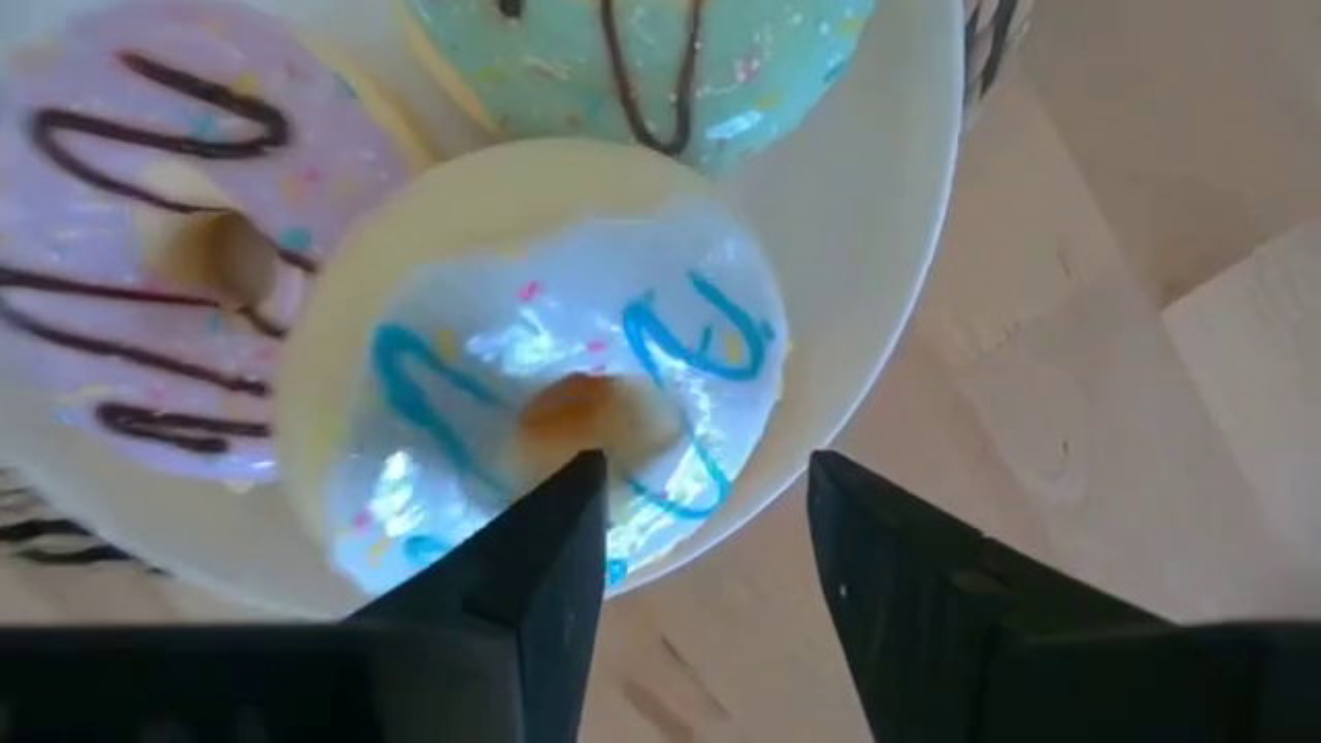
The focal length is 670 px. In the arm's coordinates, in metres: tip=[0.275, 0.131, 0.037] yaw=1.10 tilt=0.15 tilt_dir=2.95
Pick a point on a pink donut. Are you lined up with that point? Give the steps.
Pink donut: at (164, 186)
Spot straight below the gripper: (723, 475)
Offset right in the image ≈ -0.088 m
Offset up in the image ≈ 0.046 m
Image right, in the arm's axes = (cos(yaw), sin(yaw)) = (cos(1.10), sin(1.10)) = (0.454, 0.891)
Image up, in the arm's axes = (-sin(yaw), cos(yaw)) = (-0.891, 0.454)
Move = offset right × image right + offset up × image up = -0.088 × (0.454, 0.891) + 0.046 × (-0.891, 0.454) = (-0.081, -0.058) m
Goal = tip + move = (0.275, 0.131) + (-0.081, -0.058) = (0.194, 0.073) m
Distance to move = √((-0.081)² + (-0.058)²) = 0.100 m
Lined up (within 0.02 m)? 0.100 ≥ 0.02, so no
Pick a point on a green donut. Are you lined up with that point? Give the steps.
Green donut: at (661, 50)
Spot straight below the gripper: (723, 475)
Offset right in the image ≈ -0.011 m
Offset up in the image ≈ 0.065 m
Image right, in the arm's axes = (cos(yaw), sin(yaw)) = (cos(1.10), sin(1.10)) = (0.454, 0.891)
Image up, in the arm's axes = (-sin(yaw), cos(yaw)) = (-0.891, 0.454)
Move = offset right × image right + offset up × image up = -0.011 × (0.454, 0.891) + 0.065 × (-0.891, 0.454) = (-0.063, 0.020) m
Goal = tip + move = (0.275, 0.131) + (-0.063, 0.020) = (0.212, 0.151) m
Distance to move = √((-0.063)² + 0.020²) = 0.066 m
Lined up (within 0.02 m)? 0.066 ≥ 0.02, so no
